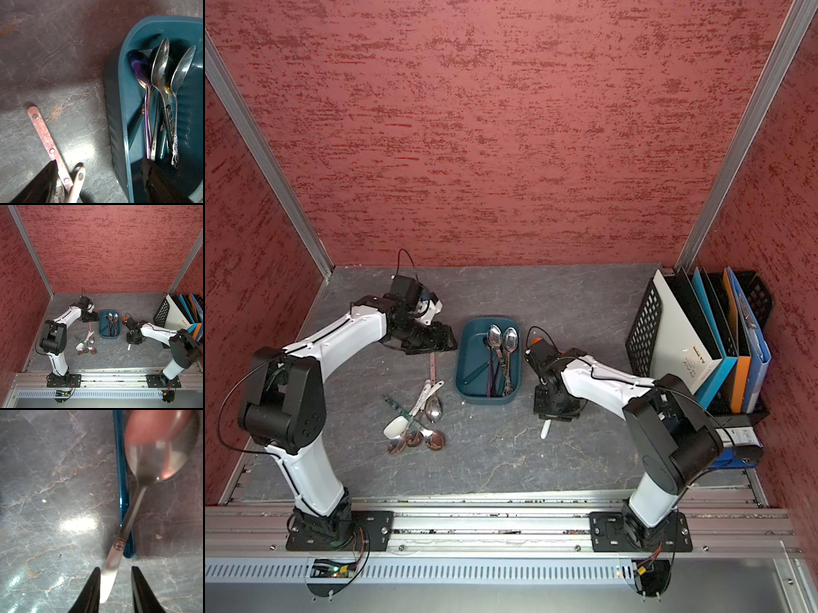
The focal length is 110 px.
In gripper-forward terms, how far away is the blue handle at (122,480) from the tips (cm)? 1.6 cm
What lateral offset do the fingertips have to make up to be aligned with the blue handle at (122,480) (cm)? 0.4 cm right
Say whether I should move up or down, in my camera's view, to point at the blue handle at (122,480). up
